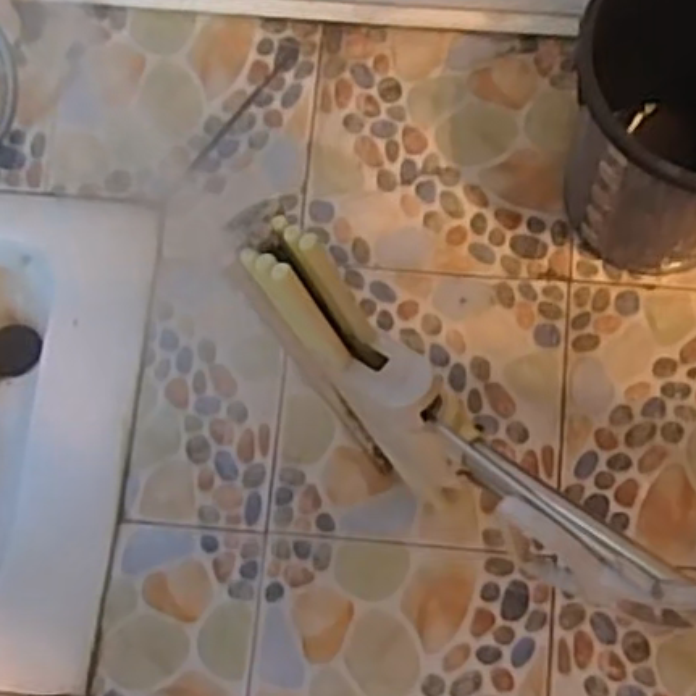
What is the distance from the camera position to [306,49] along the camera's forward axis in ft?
3.767

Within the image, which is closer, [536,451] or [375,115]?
[536,451]

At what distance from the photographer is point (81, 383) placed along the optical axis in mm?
1055

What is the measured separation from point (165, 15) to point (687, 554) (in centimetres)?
84.8

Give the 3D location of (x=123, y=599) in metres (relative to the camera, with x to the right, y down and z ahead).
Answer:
(-0.235, 0.265, 0.979)

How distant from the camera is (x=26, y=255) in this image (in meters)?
1.160

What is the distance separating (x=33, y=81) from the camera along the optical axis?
44.95 inches

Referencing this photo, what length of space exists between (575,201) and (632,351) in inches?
6.67

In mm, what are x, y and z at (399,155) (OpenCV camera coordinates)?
(60, -215, 1097)

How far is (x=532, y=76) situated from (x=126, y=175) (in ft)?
1.562

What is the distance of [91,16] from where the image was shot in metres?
1.173

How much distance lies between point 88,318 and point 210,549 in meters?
0.297

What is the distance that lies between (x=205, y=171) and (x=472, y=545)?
520 mm

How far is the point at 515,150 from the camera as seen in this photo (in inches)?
42.72

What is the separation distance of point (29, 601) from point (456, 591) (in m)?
0.448

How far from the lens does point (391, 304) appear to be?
1037 mm

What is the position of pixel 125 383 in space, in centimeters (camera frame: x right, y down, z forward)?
(-24.5, 4.2, 105.4)

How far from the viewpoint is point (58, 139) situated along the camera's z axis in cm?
115.3

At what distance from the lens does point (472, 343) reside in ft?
3.347
